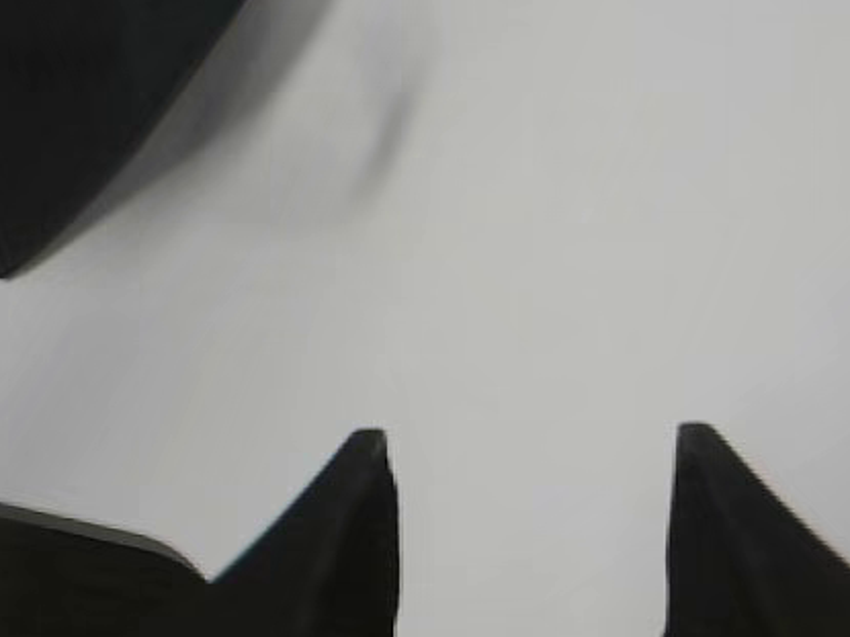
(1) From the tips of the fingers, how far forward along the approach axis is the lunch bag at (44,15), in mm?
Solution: Around 292 millimetres forward.
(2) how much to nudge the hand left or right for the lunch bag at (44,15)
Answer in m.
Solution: Should be 0.175 metres left.
